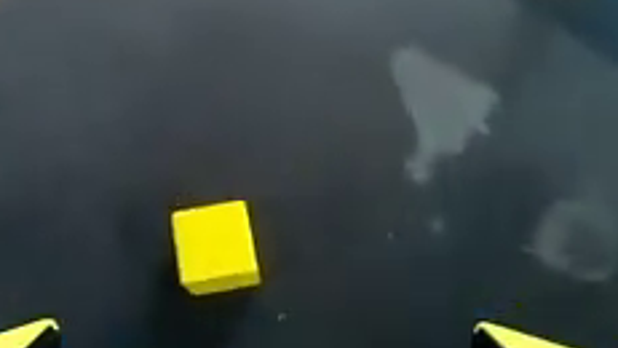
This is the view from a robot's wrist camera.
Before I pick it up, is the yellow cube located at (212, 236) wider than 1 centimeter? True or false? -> True
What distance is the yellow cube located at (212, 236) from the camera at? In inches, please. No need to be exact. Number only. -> 9
